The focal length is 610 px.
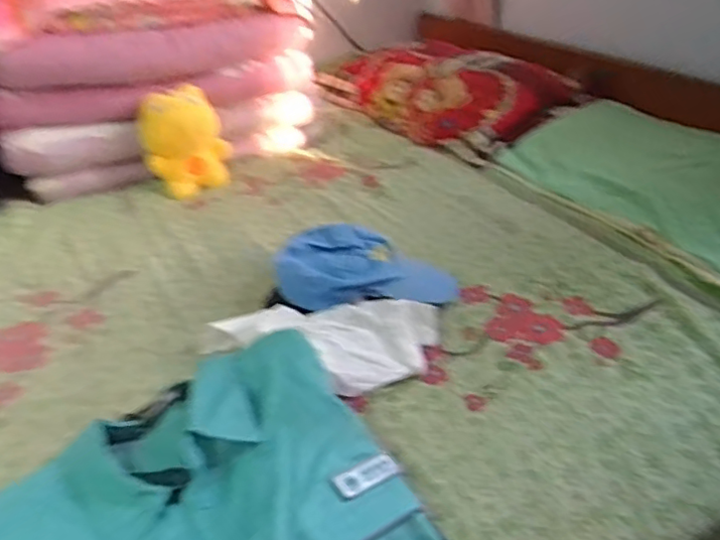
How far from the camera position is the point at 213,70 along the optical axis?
51.31 inches

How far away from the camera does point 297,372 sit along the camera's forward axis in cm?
61.5

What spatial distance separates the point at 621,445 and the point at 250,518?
0.42m

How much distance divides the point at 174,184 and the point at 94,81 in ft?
0.80

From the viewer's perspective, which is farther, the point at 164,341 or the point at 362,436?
the point at 164,341

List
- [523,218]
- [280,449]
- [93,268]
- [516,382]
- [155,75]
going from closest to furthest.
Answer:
[280,449] < [516,382] < [93,268] < [523,218] < [155,75]

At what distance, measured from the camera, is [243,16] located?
1.26 metres

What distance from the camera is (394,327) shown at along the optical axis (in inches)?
31.58

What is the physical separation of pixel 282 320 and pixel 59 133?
0.71 metres

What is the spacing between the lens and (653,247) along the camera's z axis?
1031 mm

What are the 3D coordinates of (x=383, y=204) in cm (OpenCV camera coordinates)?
(4.5, -12.8, 118.3)

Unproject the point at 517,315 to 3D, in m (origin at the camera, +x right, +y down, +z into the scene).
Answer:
(0.230, 0.067, 0.893)

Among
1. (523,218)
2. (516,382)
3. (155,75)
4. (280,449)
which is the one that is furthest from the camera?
(155,75)

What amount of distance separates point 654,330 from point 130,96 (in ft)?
3.44

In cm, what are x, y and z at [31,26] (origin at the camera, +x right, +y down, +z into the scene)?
(-59.3, -44.0, 110.3)

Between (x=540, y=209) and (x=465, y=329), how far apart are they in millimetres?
430

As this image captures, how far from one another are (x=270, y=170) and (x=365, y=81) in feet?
1.79

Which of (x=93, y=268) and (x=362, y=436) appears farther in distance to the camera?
(x=93, y=268)

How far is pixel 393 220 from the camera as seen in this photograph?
1.14 metres

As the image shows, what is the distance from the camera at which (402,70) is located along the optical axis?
1598mm

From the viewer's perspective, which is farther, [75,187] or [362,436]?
[75,187]

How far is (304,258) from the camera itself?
35.42 inches

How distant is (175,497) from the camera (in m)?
0.54
